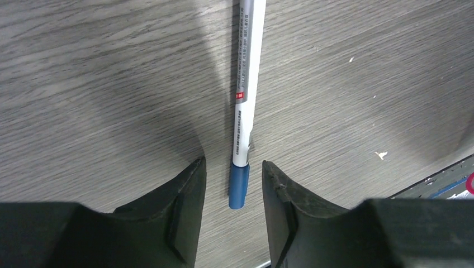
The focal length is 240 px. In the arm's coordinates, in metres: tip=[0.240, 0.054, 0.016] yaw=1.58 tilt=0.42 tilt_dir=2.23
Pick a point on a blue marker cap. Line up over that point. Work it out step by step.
Blue marker cap: at (239, 172)
Where the gripper would land: (231, 161)
Gap right in the image ~ 0.005 m
Gap up in the image ~ -0.009 m
Image right, in the arm's axes = (cos(yaw), sin(yaw)) = (cos(1.58), sin(1.58)) = (-0.009, 1.000)
Image up, in the arm's axes = (-sin(yaw), cos(yaw)) = (-1.000, -0.009)
Move = gap right * image right + gap up * image up = 0.005 * (-0.009, 1.000) + (-0.009) * (-1.000, -0.009) = (0.009, 0.005) m
Target = tip + move = (0.240, 0.054) + (0.009, 0.005) = (0.249, 0.059) m
Distance to move = sqrt(0.009**2 + 0.005**2) = 0.010 m
Lined up already (within 0.02 m)? 0.010 < 0.02, so yes
